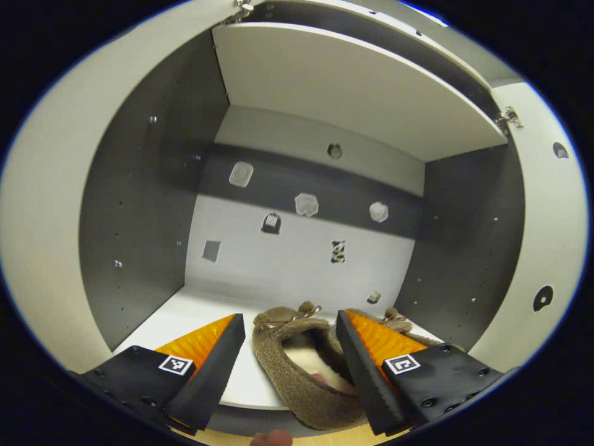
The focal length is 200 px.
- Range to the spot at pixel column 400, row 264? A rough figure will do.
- The spot at pixel column 400, row 264 lies at roughly 0.42 meters from the camera.
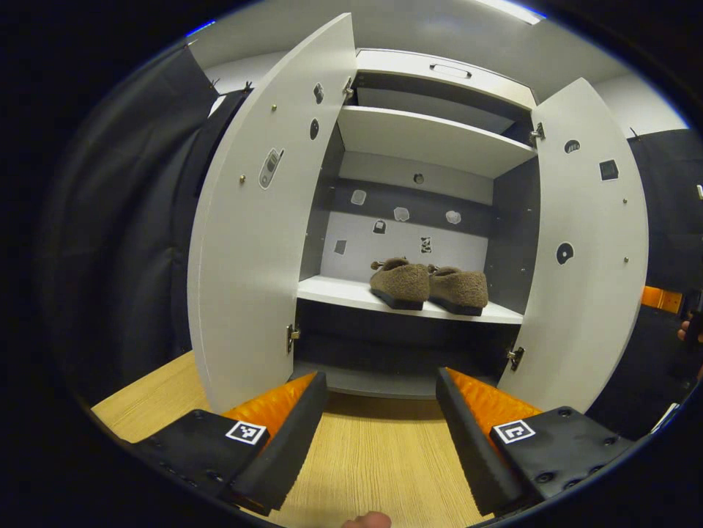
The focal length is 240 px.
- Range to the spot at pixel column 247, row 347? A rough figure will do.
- The spot at pixel column 247, row 347 lies at roughly 0.27 meters from the camera.
